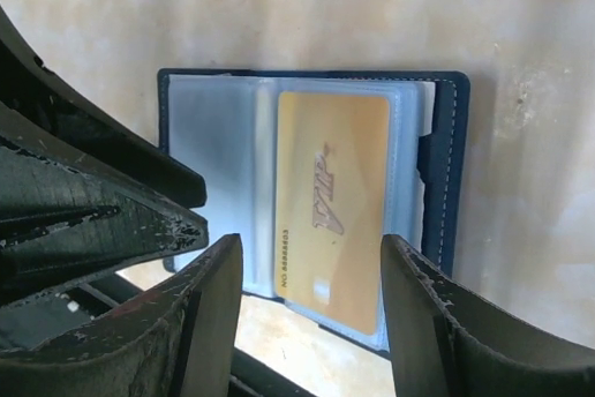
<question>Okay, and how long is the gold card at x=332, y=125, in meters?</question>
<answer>0.085 meters</answer>
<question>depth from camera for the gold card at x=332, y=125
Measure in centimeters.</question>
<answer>18.2 centimeters</answer>
